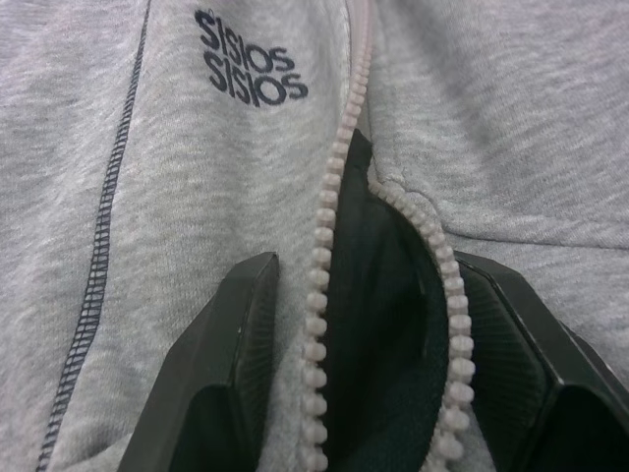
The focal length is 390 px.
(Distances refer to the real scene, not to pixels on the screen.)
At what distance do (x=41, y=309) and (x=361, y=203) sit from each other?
0.265ft

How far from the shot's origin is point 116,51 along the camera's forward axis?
0.442 ft

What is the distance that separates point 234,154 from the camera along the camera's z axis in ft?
0.367

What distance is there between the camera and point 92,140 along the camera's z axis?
118 millimetres

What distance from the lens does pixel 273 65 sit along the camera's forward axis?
5.18 inches

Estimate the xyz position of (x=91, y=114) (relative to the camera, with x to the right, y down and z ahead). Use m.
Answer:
(-0.073, -0.040, 0.125)

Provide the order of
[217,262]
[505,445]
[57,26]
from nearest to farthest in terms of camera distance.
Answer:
[505,445]
[217,262]
[57,26]

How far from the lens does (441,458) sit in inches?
2.53

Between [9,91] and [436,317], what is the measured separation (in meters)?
0.149

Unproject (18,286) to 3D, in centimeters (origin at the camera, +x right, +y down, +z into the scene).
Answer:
(-7.4, 1.2, 9.6)

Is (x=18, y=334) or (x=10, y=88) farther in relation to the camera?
(x=10, y=88)

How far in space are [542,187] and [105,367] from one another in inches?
4.30

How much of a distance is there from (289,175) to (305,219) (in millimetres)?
17

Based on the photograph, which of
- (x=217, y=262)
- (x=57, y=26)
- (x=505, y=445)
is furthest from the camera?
(x=57, y=26)

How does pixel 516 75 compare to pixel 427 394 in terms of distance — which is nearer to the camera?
pixel 427 394

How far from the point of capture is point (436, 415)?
0.071m

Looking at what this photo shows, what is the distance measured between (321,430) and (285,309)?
0.028 m

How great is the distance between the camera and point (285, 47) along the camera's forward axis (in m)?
0.134

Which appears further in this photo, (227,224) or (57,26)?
(57,26)

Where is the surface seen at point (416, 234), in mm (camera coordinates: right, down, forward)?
(24, -1, 92)

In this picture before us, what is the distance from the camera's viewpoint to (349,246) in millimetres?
92

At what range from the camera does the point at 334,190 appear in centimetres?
9.1
